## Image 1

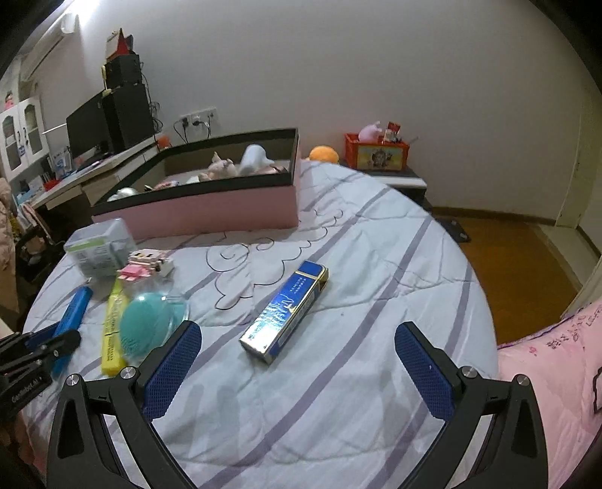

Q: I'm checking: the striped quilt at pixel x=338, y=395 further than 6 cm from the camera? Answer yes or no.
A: yes
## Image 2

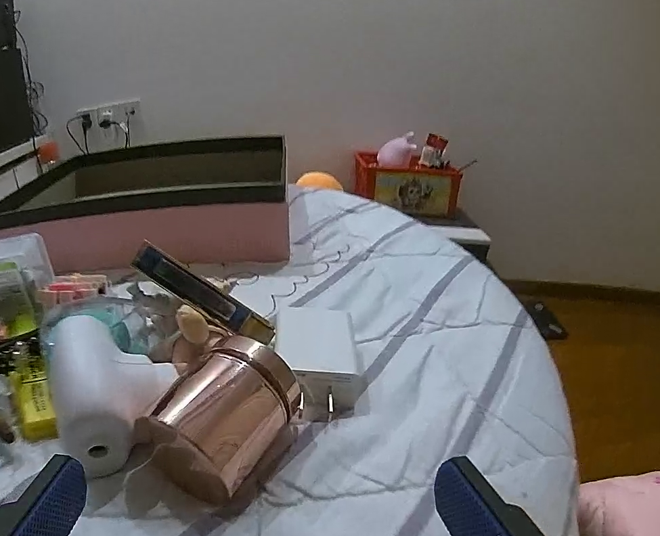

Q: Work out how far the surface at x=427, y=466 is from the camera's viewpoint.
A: 14.8 cm
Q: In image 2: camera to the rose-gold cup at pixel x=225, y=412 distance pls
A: 13.5 cm
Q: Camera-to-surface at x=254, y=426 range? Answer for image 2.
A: 14.0 cm
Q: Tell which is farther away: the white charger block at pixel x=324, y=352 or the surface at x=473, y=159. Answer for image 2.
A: the surface at x=473, y=159
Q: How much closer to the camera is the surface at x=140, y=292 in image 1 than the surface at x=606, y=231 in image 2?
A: 149.4 cm
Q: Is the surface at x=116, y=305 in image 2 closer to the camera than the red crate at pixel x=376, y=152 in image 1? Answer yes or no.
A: yes
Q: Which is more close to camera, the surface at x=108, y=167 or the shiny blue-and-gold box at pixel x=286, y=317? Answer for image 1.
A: the shiny blue-and-gold box at pixel x=286, y=317
